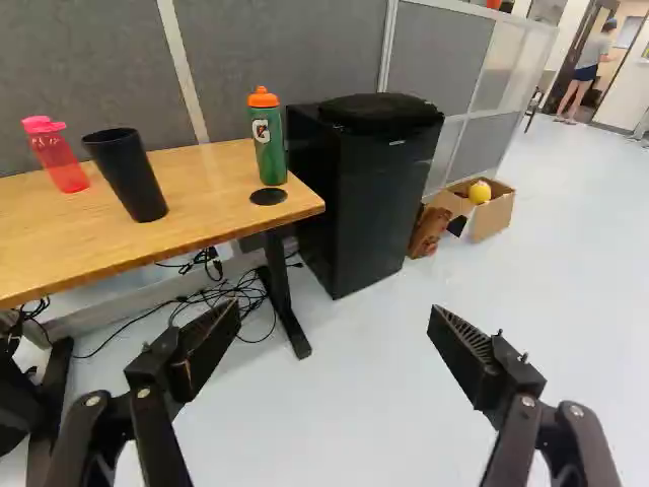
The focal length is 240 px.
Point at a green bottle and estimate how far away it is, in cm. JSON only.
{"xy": [262, 101], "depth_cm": 50.0}
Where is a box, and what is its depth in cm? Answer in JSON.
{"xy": [483, 220], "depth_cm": 151.4}
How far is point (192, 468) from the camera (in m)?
0.683
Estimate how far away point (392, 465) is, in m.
0.711
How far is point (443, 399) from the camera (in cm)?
85.9
